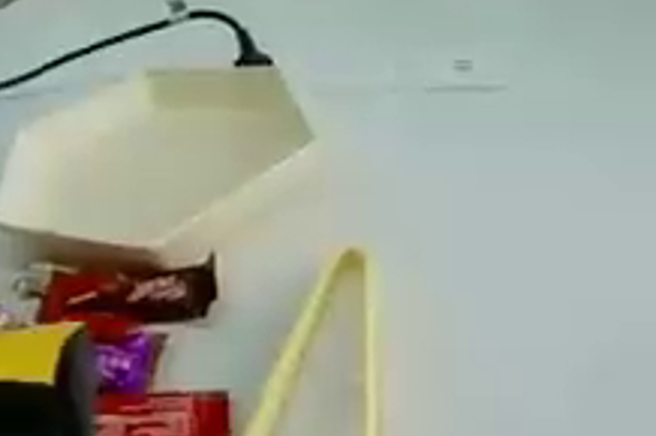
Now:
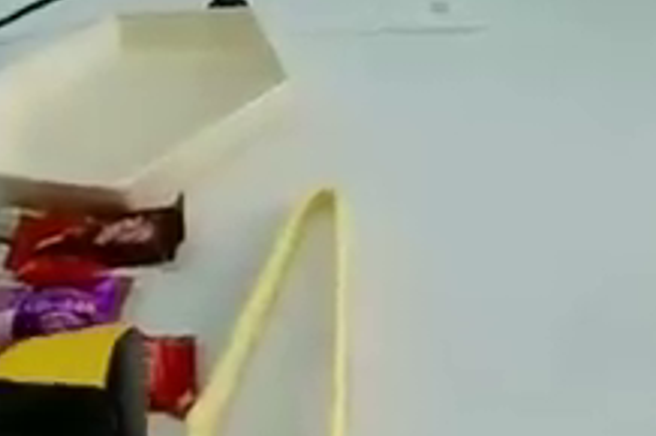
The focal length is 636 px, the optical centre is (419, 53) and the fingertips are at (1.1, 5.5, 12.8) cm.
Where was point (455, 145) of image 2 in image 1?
[480, 204]
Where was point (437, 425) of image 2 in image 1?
out of view
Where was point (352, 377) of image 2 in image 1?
[383, 432]
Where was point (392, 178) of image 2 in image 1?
[419, 235]
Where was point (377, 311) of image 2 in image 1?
[406, 368]
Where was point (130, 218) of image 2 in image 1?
[163, 276]
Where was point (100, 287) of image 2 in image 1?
[134, 343]
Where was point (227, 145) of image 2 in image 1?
[256, 205]
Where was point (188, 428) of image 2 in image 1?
out of view
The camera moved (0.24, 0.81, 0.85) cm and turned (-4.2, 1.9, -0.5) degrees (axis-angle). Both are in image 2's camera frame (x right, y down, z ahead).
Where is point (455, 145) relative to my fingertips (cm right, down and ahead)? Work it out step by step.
Same point in image 1: (480, 204)
Lens distortion: too large to triangulate
Estimated depth ≈ 32.7 cm
Right of the camera = (x − centre x) × depth / focal length = (455 − 419) × 32.7 / 636 = 1.9 cm
Down from the camera = (y − centre y) × depth / focal length = (145 − 53) × 32.7 / 636 = 4.7 cm
Offset = (right, down, depth) − fingertips = (1.9, 4.7, 32.7) − (1.1, 5.5, 12.8) = (0.8, -0.8, 19.9) cm
Between the fingers? no
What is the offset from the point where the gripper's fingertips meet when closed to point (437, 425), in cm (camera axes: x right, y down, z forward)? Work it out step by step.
Same point in image 1: out of view, so can't triangulate
Estimated depth ≈ 18.5 cm
Right of the camera ≈ 0.6 cm
Down from the camera ≈ 12.4 cm
Offset = (right, down, depth) − fingertips = (0.6, 12.4, 18.5) − (1.1, 5.5, 12.8) = (-0.5, 6.9, 5.7) cm
Between the fingers? no
